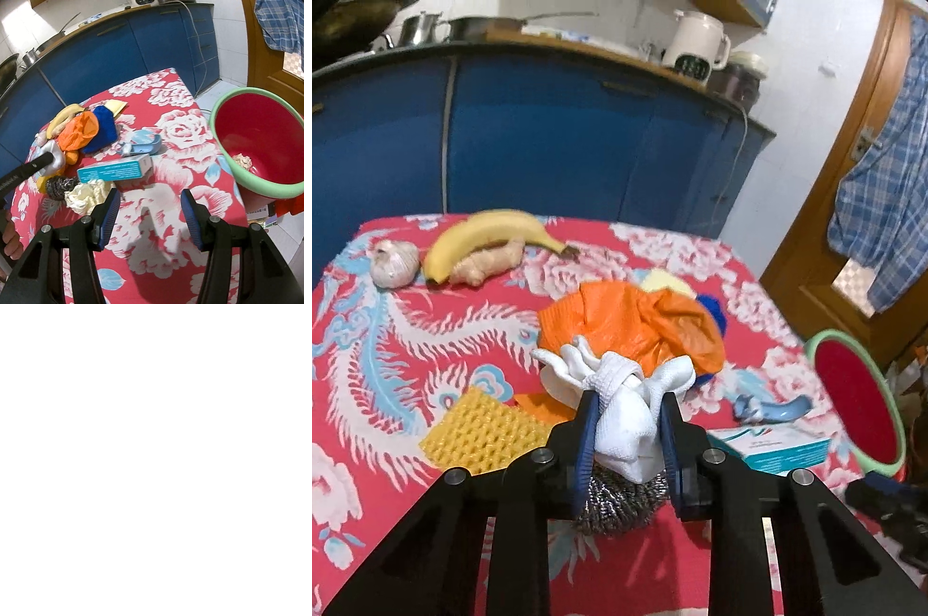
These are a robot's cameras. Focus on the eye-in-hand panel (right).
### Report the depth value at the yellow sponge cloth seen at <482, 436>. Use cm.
~13.6 cm

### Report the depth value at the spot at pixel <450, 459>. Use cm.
~12.4 cm

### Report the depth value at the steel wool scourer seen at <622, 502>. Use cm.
~11.6 cm

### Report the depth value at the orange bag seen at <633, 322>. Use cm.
~19.5 cm

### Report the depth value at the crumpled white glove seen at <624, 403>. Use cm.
~10.7 cm

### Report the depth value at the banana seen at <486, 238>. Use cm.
~27.7 cm

